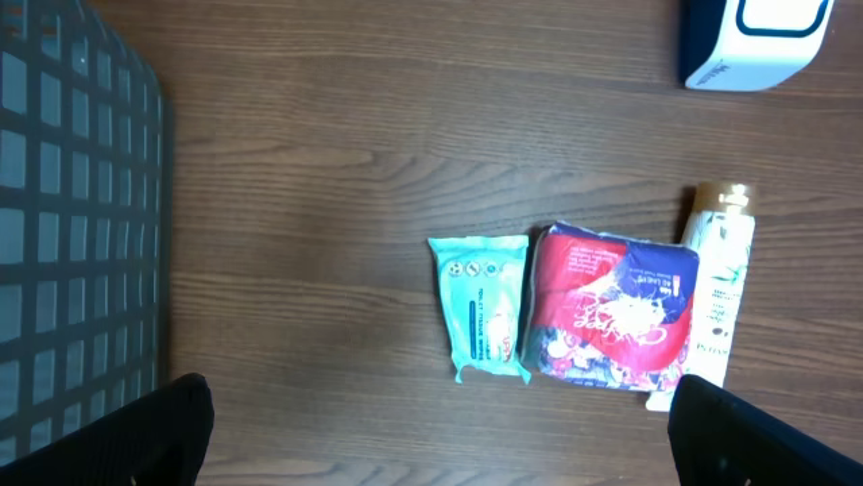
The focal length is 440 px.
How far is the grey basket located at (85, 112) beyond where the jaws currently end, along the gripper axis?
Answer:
7.5 inches
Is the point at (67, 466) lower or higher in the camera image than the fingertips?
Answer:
Lower
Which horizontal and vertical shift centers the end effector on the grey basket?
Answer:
8.0 inches to the left, 1.2 inches up
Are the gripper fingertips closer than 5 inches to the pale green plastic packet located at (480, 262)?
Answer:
No
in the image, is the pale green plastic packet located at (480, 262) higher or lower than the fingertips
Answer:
Higher
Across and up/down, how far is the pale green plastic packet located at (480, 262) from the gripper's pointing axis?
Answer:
1.6 inches to the right, 4.3 inches down
